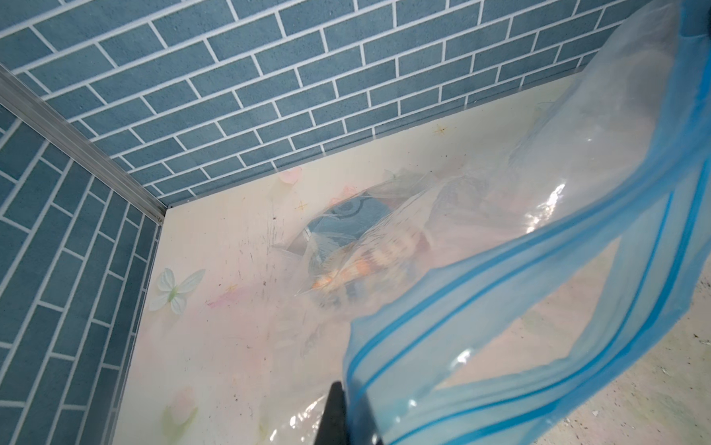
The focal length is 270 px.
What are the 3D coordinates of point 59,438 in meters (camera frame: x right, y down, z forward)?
(-0.435, 0.296, 0.364)

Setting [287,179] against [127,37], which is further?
[287,179]

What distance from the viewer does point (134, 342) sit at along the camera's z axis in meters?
0.479

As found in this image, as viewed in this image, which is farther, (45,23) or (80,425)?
(80,425)

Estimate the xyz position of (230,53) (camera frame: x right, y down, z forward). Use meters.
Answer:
(-0.200, -0.251, 0.429)

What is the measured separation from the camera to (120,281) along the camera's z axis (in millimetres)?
521

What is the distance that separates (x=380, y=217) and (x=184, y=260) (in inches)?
15.26

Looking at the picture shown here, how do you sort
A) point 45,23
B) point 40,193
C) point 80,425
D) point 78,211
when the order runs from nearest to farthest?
point 45,23 → point 80,425 → point 40,193 → point 78,211

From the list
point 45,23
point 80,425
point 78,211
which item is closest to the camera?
point 45,23

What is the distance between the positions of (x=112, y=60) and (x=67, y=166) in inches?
8.81

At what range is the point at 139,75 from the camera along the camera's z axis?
0.414 metres

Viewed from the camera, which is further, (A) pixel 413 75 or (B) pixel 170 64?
(A) pixel 413 75

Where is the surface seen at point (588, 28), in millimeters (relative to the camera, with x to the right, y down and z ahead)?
(470, -367, 574)

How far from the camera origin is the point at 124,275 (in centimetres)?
53.1

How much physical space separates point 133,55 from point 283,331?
0.445 m

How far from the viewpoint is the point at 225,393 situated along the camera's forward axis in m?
0.369

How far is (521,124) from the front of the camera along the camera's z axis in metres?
0.536

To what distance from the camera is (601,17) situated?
22.07 inches

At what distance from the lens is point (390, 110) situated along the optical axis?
58.9 cm

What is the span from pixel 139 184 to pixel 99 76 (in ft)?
0.671

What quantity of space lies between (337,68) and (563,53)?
0.495 meters

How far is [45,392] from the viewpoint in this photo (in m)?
0.369

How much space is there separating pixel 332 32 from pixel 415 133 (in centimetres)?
23.9
